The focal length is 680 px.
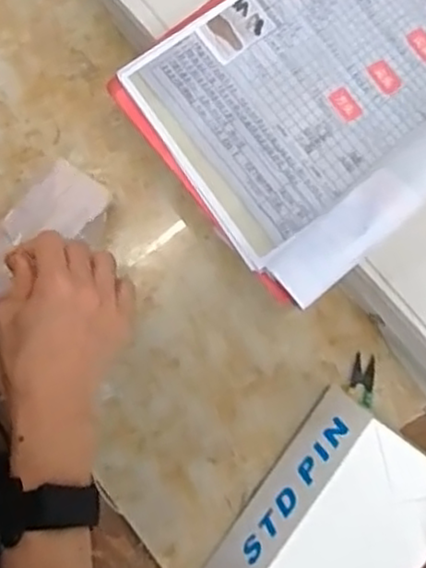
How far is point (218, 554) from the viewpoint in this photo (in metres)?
0.69

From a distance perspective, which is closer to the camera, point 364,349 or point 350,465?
point 350,465

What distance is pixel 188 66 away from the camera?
58.5 centimetres

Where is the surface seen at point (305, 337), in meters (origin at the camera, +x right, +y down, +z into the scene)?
(0.090, 0.049, 0.713)

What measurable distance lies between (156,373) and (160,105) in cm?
26.9

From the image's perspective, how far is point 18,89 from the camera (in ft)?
2.25

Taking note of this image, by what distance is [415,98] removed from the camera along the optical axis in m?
0.59

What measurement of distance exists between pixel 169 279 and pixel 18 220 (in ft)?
0.70

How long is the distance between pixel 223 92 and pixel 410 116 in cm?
16.1

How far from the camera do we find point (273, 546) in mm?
618

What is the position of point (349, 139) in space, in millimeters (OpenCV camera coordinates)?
(117, -127, 592)

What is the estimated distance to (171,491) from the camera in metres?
0.70

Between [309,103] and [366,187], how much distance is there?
8.9 centimetres

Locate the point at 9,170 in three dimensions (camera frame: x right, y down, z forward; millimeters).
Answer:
(-212, -119, 684)

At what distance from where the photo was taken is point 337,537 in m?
0.61

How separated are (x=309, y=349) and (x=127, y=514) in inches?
9.37

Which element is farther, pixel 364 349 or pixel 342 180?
pixel 364 349

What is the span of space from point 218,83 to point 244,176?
87 millimetres

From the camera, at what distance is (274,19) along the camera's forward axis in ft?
1.93

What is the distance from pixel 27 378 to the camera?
43.9 cm
